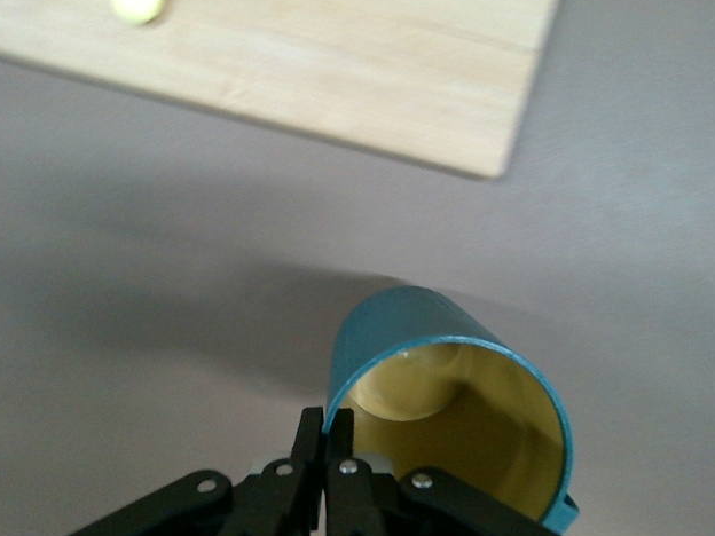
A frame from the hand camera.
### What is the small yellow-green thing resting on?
It is resting on the pale wooden board.

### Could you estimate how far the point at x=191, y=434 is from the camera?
284 millimetres

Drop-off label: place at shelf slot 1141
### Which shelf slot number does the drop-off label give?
Slot 1141

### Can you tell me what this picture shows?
A black gripper is at the rim of a blue cup with a yellow inside, on a grey surface near a pale board with a small yellow-green object on it.

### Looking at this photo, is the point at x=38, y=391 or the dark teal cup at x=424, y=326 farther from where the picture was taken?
the point at x=38, y=391

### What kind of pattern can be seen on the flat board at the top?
Light wood grain

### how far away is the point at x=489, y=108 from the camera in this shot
228 millimetres

